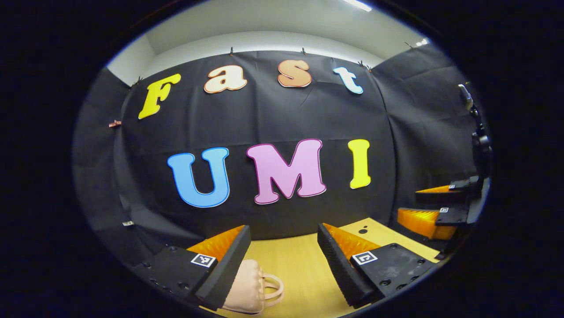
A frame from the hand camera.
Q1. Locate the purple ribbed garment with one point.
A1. purple ribbed garment not visible

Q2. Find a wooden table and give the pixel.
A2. (299, 265)

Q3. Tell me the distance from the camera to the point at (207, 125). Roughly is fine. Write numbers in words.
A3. twenty-four inches

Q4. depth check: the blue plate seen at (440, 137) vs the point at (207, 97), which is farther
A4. not in this picture

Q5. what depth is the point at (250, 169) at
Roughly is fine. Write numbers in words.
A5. twenty-five inches

